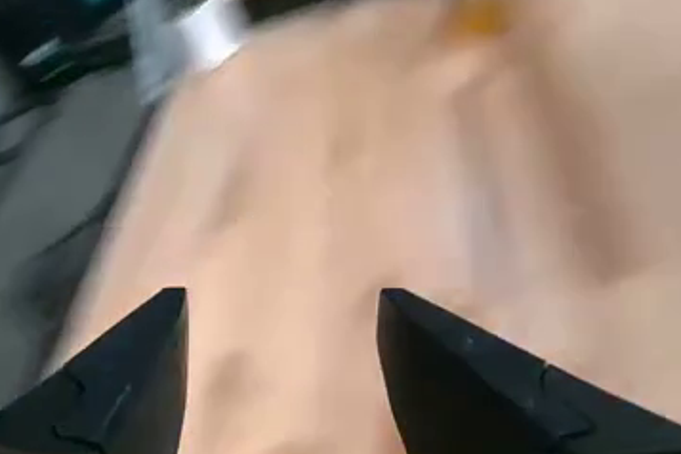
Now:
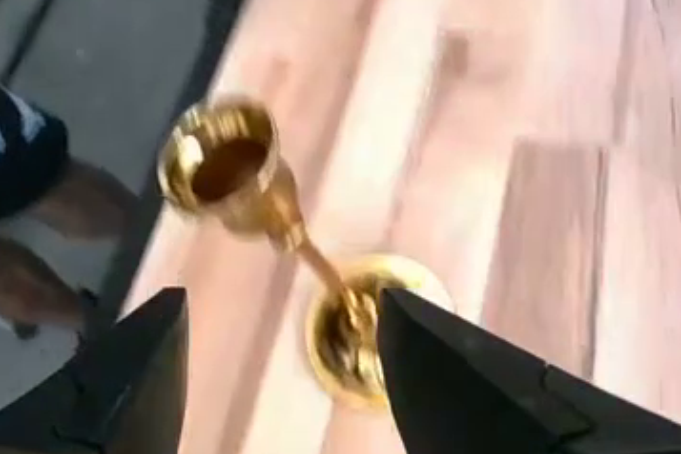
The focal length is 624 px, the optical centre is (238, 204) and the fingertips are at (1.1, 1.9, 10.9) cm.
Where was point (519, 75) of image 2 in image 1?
[275, 391]
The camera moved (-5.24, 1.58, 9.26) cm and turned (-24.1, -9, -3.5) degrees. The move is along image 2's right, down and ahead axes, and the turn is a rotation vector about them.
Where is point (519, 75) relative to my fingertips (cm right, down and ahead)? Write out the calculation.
Match in image 1: (275, 391)
Lens distortion: small
Without the rotation = (275, 391) rotated by (24.1, 9, 3.5) degrees = (370, 128)
Shift in x = 370 - 519 = -149 px
Pixels from centre = 370 - 238 = 132 px
Depth = (focal length * move right - pixels from centre * move ahead) / shift = (624 * (-5.24) - 132 * 9.26) / (-149) = (-3269.76 - 1222.32) / (-149) = -4492.08 / (-149) = 30.1 cm
Right of the camera: about 13.7 cm
Down from the camera: about -6.3 cm
From the fingertips = (right, down, depth) - fingertips = (13.7, -6.3, 30.1) - (1.1, 1.9, 10.9) = (12.6, -8.2, 19.2) cm
Between the fingers? no
